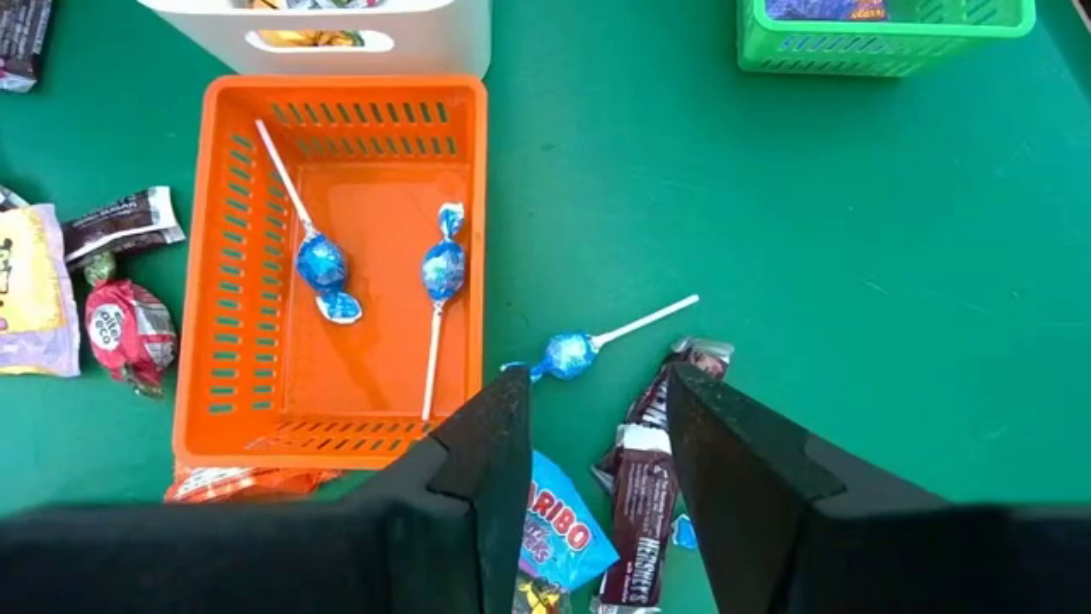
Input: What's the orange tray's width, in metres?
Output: 0.112m
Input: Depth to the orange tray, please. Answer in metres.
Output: 0.257m
